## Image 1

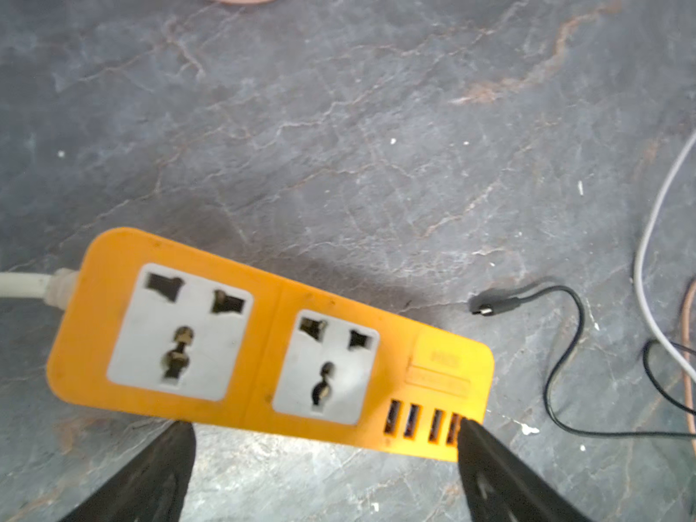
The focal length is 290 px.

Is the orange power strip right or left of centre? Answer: Left
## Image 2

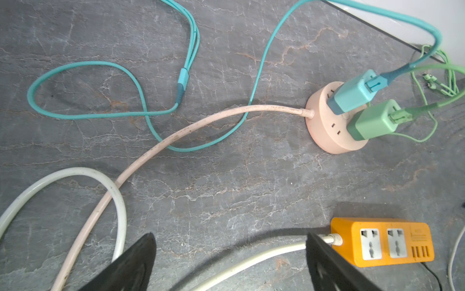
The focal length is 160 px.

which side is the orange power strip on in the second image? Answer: Right
